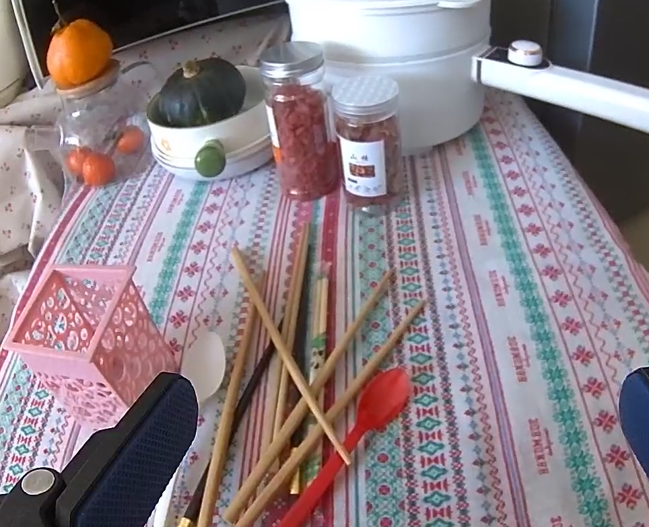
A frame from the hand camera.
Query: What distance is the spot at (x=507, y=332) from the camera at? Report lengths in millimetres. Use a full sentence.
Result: The spot at (x=507, y=332) sits 353 mm from the camera.
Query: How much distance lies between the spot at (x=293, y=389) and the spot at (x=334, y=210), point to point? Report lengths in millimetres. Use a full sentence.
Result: The real-world distance between the spot at (x=293, y=389) and the spot at (x=334, y=210) is approximately 203 mm.
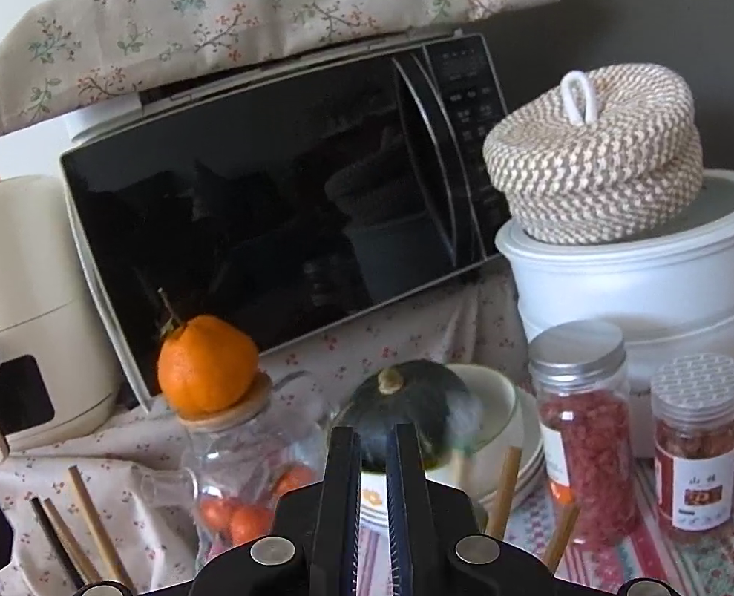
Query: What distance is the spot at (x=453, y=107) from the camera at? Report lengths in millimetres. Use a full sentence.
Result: The spot at (x=453, y=107) sits 554 mm from the camera.
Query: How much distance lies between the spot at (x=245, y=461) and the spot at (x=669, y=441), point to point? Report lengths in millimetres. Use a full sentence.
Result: The real-world distance between the spot at (x=245, y=461) and the spot at (x=669, y=441) is approximately 319 mm.
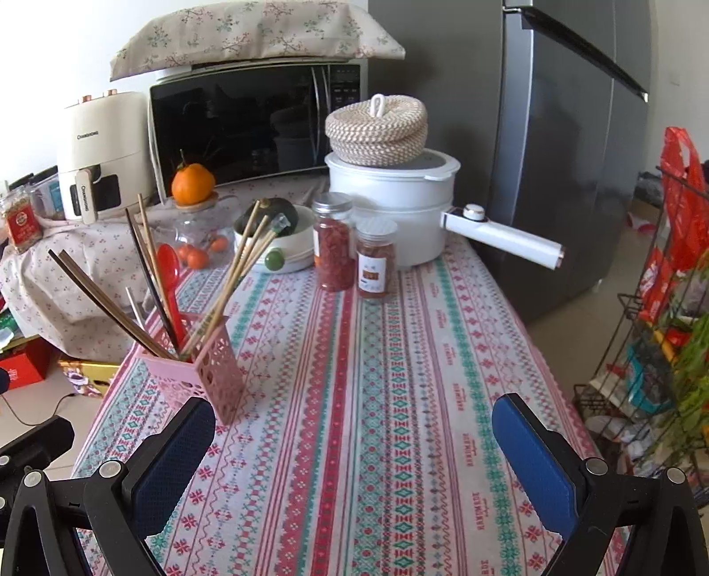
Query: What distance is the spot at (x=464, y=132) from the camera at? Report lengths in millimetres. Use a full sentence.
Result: The spot at (x=464, y=132) sits 646 mm from the camera.
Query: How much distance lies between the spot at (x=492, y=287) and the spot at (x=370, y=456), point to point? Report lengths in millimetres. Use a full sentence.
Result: The real-world distance between the spot at (x=492, y=287) and the spot at (x=370, y=456) is approximately 379 mm.
